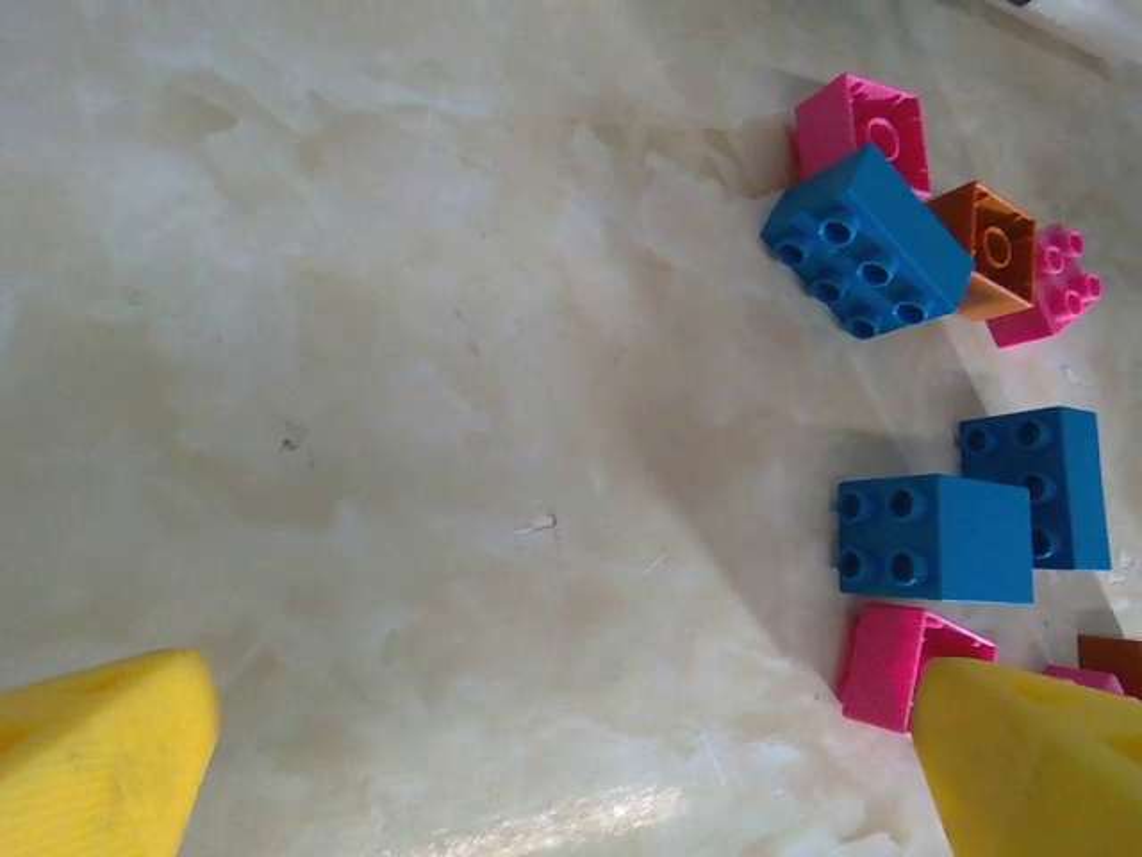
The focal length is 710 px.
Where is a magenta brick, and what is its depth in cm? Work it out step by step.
Location: (1067, 290)
Edges: (1025, 341), (1084, 239)
Size in pixels = √((1084 − 1025)² + (341 − 239)²) = 118 px
Actual size ≈ 4.0 cm
Depth = focal length × actual size ÷ size in pixels = 710 × 4.0 ÷ 118 = 24.1 cm
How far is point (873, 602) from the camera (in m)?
0.19
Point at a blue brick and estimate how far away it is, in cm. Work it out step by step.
Location: (937, 536)
Edges: (839, 539), (1030, 539)
Size in pixels = 1030 − 839 = 191 px
Actual size ≈ 4.9 cm
Depth = focal length × actual size ÷ size in pixels = 710 × 4.9 ÷ 191 = 18.2 cm
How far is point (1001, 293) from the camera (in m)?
0.21
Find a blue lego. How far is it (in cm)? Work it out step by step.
Location: (853, 232)
Edges: (809, 181), (927, 320)
Size in pixels = √((927 − 809)² + (320 − 181)²) = 182 px
Actual size ≈ 5.0 cm
Depth = focal length × actual size ÷ size in pixels = 710 × 5.0 ÷ 182 = 19.5 cm
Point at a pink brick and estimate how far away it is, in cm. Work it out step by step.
Location: (853, 111)
Edges: (796, 122), (924, 142)
Size in pixels = √((924 − 796)² + (142 − 122)²) = 130 px
Actual size ≈ 3.7 cm
Depth = focal length × actual size ÷ size in pixels = 710 × 3.7 ÷ 130 = 20.2 cm
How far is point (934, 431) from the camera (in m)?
0.23
